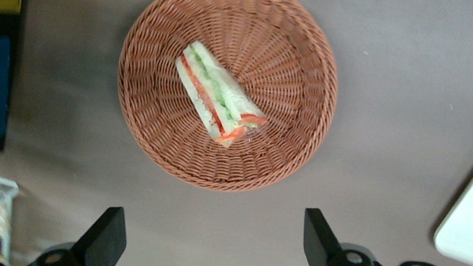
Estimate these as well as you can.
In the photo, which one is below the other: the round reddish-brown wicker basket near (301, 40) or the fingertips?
the fingertips
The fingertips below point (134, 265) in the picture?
no
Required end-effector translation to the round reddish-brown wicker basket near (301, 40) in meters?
0.093 right / 0.108 up / 0.254 forward
